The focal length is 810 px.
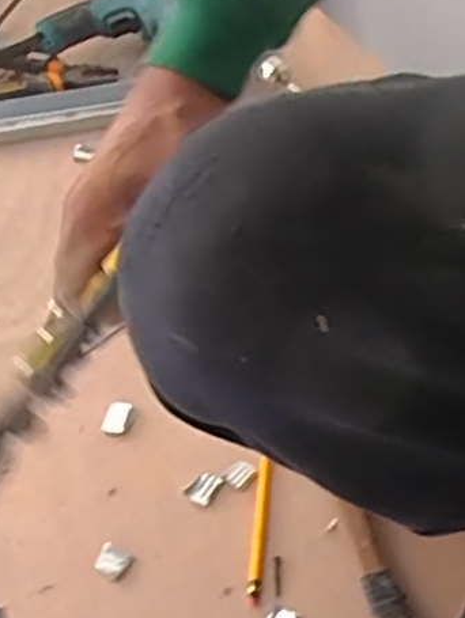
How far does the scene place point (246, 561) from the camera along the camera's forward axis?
60.4 cm

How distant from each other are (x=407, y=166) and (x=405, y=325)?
5.4 cm

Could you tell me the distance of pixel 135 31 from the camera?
3.087 feet

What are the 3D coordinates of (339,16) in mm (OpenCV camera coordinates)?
(62, -168, 478)

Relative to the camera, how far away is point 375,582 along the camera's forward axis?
563mm

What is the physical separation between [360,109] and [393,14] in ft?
0.697

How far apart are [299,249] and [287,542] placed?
0.400 metres

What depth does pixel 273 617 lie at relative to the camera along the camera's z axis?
577 millimetres

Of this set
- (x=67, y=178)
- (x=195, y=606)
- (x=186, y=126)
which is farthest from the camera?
(x=67, y=178)

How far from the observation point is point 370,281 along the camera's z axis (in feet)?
0.839

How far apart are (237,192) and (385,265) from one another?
0.053m

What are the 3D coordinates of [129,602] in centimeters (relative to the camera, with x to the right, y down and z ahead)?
(-7.7, 22.1, 59.8)

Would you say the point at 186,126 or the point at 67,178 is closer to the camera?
the point at 186,126

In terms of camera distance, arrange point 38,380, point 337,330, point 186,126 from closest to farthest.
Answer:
point 337,330 → point 38,380 → point 186,126

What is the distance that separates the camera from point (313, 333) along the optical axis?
25.7 cm

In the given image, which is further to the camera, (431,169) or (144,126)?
(144,126)

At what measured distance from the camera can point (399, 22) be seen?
49.0 cm

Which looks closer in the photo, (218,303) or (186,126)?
(218,303)

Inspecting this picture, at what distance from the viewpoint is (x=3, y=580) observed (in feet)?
2.008

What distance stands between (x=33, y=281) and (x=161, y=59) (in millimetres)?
403

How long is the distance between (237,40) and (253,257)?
8.43 inches

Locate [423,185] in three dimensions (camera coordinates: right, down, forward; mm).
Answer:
(63, -41, 271)

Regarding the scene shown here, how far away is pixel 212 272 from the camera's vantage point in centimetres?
25.9
